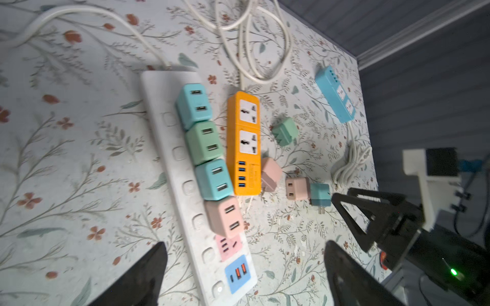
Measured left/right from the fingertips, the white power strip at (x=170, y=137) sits 9.1 cm to the left.
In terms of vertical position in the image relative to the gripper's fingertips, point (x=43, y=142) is further up.
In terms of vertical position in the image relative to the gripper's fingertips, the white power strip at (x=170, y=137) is further up.
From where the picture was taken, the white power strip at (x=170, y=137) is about 21.0 cm away.
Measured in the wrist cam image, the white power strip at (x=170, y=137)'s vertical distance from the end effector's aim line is 0.8 cm up.
